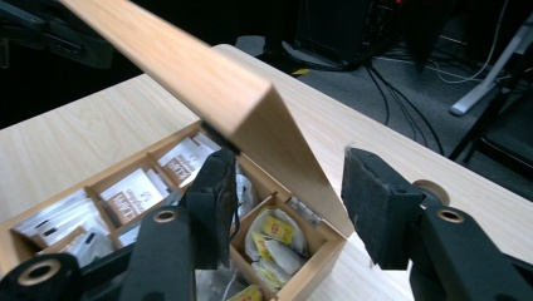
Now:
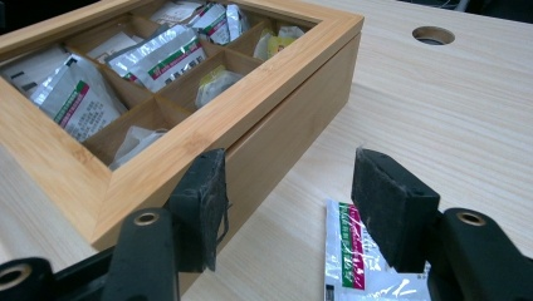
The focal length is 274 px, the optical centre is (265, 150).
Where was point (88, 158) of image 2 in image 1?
out of view
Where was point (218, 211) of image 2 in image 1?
on the gripper
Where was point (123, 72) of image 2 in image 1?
hidden
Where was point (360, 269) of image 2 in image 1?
out of view
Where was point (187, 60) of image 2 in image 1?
hidden
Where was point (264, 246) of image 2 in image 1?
out of view
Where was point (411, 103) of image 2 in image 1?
[391, 286]
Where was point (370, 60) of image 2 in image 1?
hidden
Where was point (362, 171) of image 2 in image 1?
on the gripper
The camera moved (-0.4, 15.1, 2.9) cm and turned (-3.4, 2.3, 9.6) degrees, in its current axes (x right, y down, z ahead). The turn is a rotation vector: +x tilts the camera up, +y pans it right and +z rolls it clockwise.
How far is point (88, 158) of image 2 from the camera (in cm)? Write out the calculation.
Same point in image 1: out of view, so can't triangulate
Depth ≈ 12.4 cm
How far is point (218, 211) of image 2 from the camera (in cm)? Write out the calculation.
Same point in image 1: it moves with the camera, so can't triangulate
Depth ≈ 8.2 cm
